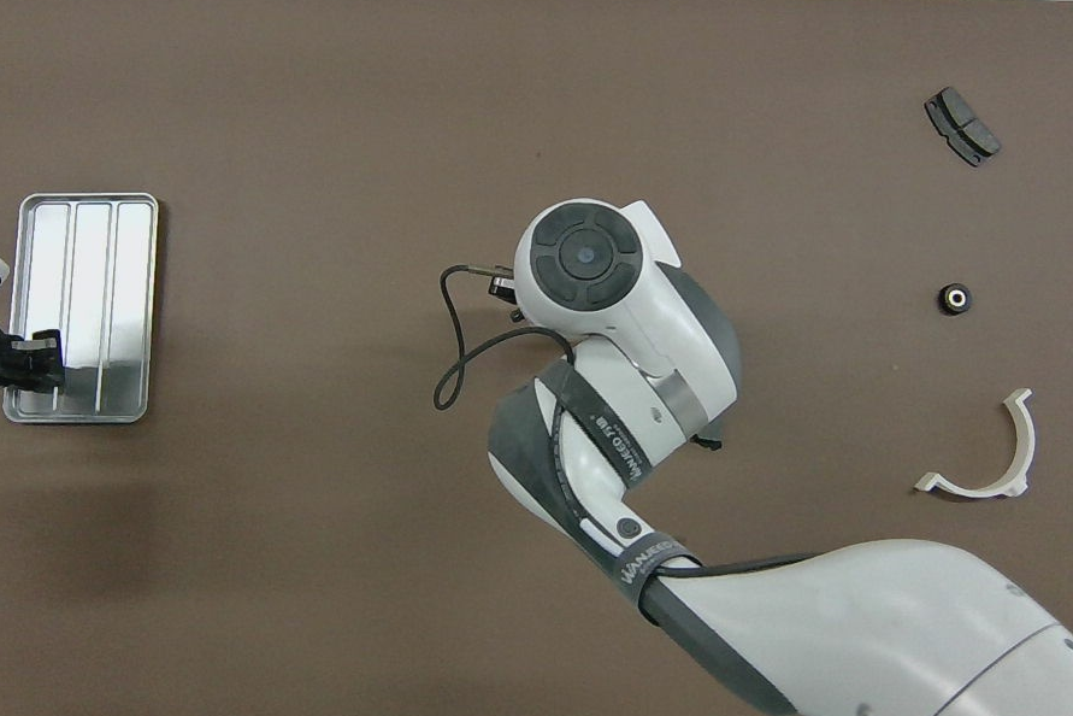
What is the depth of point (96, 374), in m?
0.85
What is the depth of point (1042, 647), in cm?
36.5
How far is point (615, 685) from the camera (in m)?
0.83
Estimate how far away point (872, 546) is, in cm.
41.9
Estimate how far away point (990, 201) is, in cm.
89.6
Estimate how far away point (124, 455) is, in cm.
84.8
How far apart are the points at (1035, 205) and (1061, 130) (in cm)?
9.2
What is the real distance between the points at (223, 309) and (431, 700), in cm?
45.7
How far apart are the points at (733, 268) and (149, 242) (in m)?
0.63
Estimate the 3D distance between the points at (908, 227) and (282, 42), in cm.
71.9
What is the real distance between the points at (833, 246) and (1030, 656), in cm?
58.6
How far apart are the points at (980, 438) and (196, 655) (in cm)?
83.1
